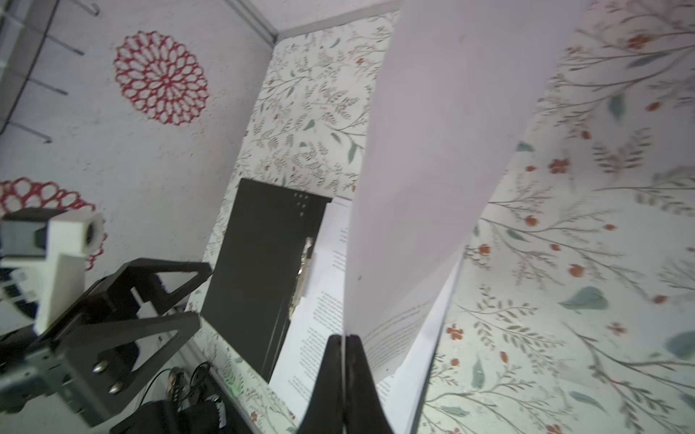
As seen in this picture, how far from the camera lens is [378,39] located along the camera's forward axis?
0.429 meters

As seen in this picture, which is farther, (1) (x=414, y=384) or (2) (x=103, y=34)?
(2) (x=103, y=34)

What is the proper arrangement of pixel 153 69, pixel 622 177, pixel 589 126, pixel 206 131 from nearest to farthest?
pixel 622 177
pixel 589 126
pixel 153 69
pixel 206 131

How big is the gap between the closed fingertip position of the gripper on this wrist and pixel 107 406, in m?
0.211

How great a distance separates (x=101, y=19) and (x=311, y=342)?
0.646 metres

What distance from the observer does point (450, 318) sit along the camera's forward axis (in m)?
0.280

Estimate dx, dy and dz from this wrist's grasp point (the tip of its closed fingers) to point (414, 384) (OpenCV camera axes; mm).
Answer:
(82, 140, 190)

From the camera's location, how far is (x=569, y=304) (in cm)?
22.8

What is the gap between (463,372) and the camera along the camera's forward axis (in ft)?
0.859

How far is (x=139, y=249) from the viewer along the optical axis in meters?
0.556

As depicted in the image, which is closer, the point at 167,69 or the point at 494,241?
the point at 494,241

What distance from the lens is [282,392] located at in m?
0.379

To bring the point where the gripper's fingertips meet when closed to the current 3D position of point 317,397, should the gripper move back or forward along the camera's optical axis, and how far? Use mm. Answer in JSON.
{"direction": "back", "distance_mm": 30}

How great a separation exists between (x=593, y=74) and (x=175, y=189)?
755mm

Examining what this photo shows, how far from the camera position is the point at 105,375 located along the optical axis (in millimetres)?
177

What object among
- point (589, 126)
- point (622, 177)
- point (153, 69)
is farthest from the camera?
point (153, 69)

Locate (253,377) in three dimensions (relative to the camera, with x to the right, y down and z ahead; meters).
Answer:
(-0.162, 0.275, 0.426)

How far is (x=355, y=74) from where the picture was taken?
1.454 ft

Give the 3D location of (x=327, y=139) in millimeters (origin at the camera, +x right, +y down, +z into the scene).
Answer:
(-34, -125, 448)

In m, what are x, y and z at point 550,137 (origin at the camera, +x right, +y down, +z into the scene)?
(0.224, -0.075, 0.263)

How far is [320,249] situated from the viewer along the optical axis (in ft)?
1.301

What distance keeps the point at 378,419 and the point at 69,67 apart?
2.191 feet

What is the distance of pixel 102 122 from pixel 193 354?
48.2cm

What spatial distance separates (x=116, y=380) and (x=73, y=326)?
0.193 feet

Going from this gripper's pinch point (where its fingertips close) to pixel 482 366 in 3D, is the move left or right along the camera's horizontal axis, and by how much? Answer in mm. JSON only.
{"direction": "right", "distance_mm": 145}

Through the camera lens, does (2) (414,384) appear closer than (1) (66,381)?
No

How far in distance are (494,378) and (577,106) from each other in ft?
0.924
